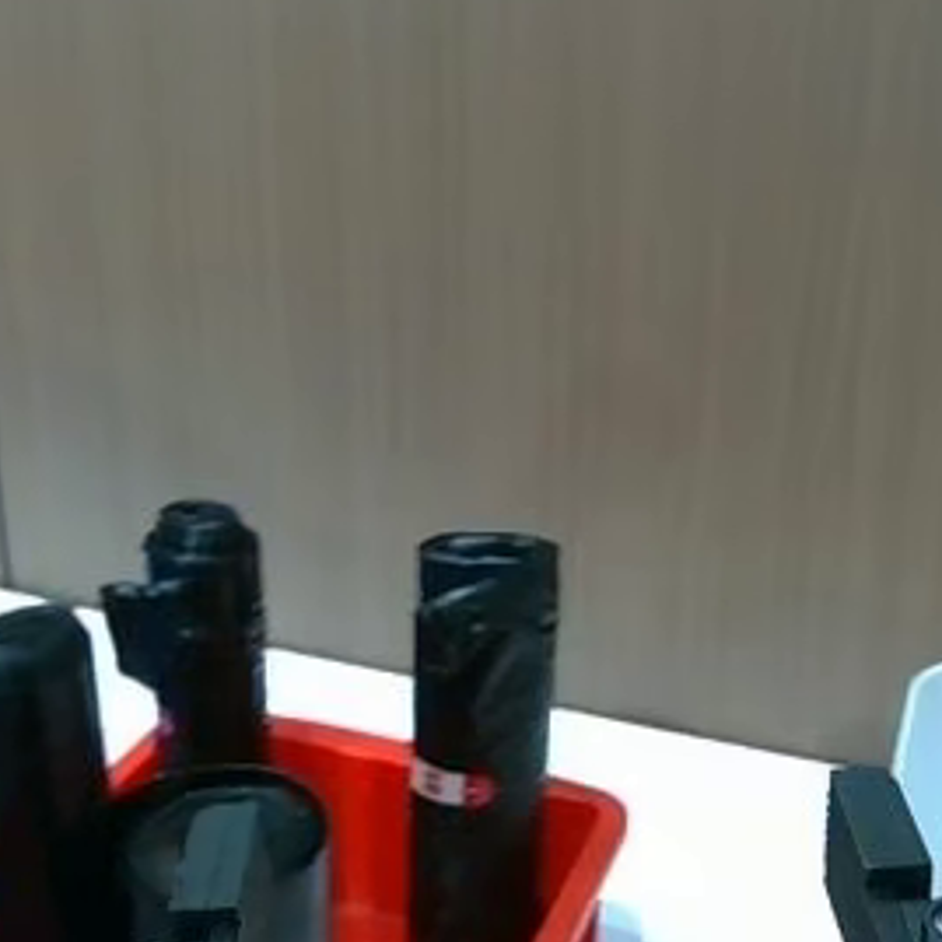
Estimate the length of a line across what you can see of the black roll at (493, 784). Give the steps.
True span ≈ 4.0 cm
Opposite edges: (415, 780), (541, 787)
Span in pixels = √((541 - 415)² + (787 - 780)²) = 126 px
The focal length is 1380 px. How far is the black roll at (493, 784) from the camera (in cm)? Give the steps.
Depth = focal length · true span / span in pixels = 1380 · 4.0 / 126 = 43.8 cm
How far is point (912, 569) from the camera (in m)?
0.579
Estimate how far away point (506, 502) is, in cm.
63.6
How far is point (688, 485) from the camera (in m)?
0.602
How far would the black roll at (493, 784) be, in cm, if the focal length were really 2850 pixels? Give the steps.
Depth = focal length · true span / span in pixels = 2850 · 4.0 / 126 = 90.5 cm
